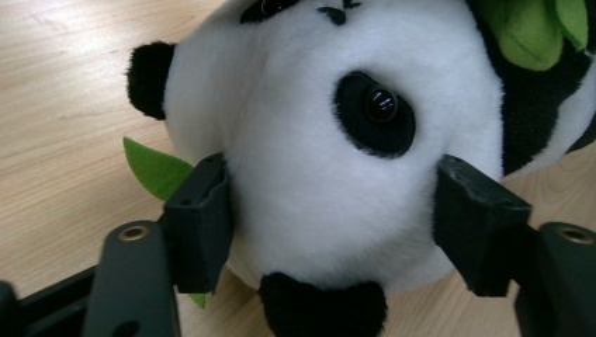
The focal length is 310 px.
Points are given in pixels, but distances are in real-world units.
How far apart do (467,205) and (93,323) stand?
0.07m

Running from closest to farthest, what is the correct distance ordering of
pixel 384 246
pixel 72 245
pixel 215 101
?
pixel 384 246
pixel 215 101
pixel 72 245

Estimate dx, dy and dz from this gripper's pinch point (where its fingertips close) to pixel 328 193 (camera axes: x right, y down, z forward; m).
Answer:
(-0.002, 0.005, -0.027)

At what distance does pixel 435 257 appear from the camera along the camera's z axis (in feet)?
0.29

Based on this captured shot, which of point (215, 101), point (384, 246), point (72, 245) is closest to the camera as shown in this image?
point (384, 246)

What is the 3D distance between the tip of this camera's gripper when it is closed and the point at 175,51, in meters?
0.08

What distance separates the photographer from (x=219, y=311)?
0.13 metres

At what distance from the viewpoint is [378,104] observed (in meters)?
0.09

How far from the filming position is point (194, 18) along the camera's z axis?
9.83 inches

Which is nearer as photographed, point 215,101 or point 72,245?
point 215,101

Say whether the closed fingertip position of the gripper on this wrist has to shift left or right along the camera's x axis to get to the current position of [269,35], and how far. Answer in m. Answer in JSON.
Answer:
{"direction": "left", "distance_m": 0.019}

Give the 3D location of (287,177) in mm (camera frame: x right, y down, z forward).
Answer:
(-3, 2, 85)

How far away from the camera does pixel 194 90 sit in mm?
115

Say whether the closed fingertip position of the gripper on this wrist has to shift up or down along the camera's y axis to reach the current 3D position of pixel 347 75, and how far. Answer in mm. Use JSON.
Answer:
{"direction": "up", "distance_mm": 28}

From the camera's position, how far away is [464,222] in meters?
0.07

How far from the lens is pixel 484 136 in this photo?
9.5 cm

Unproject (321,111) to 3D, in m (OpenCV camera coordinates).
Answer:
(0.006, -0.015, 0.083)

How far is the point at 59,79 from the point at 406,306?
0.23m

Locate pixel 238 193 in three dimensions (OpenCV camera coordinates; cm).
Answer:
(-1.7, 0.7, 8.5)

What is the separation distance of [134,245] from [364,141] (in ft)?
0.20

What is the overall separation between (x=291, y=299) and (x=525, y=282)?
0.05m

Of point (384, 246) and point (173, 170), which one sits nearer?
point (384, 246)

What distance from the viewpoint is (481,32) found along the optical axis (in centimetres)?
9.5

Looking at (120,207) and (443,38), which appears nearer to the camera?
(443,38)

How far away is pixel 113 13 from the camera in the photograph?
0.23m

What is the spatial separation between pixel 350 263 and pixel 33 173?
6.25 inches

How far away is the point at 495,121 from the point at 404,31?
44 mm
